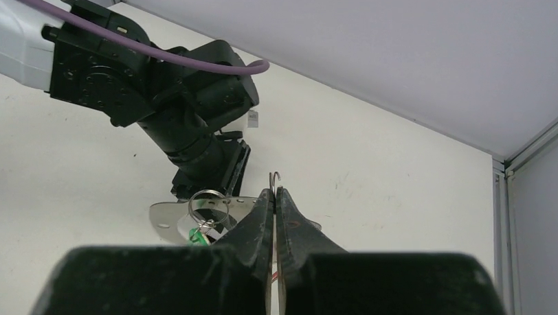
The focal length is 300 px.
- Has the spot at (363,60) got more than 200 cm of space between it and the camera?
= No.
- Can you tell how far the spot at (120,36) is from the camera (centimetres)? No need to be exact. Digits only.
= 23
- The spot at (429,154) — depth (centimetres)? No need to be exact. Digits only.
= 65
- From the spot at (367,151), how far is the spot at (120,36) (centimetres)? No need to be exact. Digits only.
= 51
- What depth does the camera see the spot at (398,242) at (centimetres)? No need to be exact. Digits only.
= 50
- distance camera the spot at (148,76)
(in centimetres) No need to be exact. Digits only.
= 26
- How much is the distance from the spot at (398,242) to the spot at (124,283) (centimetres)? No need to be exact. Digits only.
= 53
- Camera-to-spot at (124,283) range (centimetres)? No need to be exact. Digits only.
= 3
